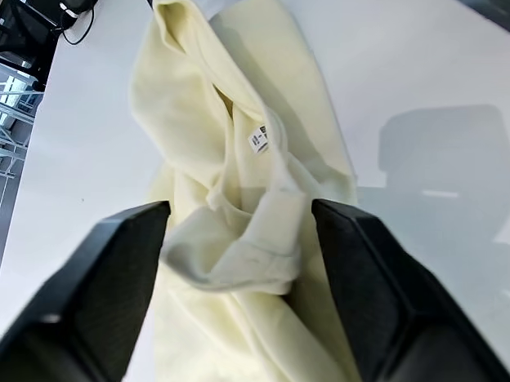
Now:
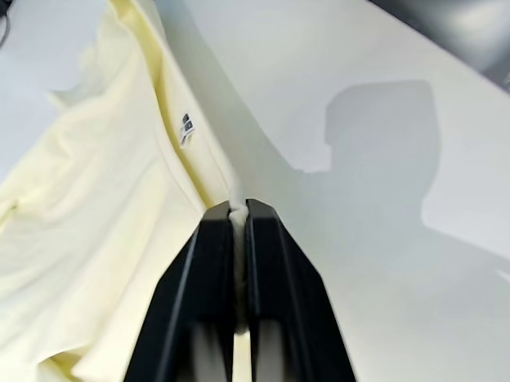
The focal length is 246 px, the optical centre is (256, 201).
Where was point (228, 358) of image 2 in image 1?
on the gripper
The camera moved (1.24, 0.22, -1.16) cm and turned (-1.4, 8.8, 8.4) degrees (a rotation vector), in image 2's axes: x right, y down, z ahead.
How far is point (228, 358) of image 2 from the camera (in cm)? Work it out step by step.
Match in image 1: it moves with the camera, so can't triangulate
Depth ≈ 6.8 cm
